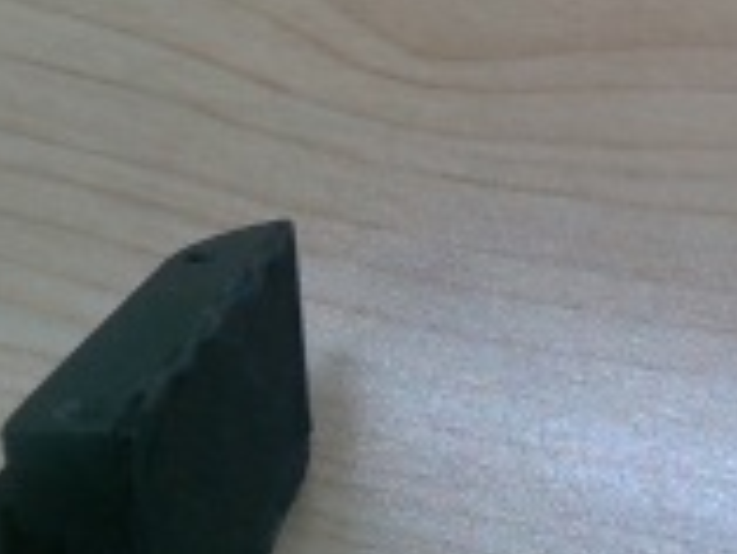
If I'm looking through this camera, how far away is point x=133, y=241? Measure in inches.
5.0 in

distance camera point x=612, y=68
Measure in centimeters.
12.7 cm

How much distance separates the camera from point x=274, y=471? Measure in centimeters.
9.0 cm

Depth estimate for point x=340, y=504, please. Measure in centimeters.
10.9 cm

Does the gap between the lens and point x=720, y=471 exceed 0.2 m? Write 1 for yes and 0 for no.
0

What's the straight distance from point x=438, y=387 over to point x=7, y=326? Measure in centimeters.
5.0 cm

